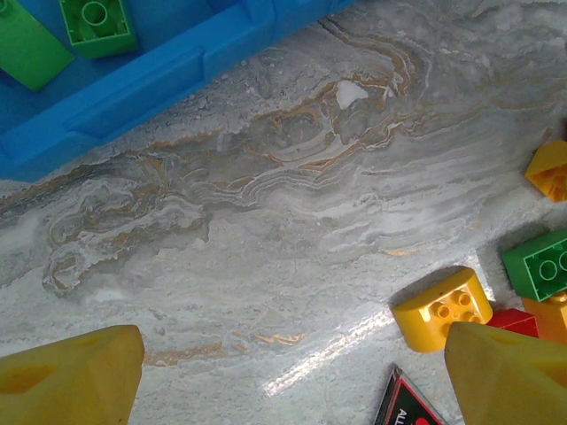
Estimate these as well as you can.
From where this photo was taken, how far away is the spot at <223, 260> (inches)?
9 in

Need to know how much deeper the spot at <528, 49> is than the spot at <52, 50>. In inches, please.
2 in

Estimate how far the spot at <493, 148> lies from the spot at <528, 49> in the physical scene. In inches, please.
3 in

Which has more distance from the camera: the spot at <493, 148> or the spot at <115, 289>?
the spot at <493, 148>

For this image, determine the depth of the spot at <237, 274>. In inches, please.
9 in

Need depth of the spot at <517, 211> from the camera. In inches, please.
10 in

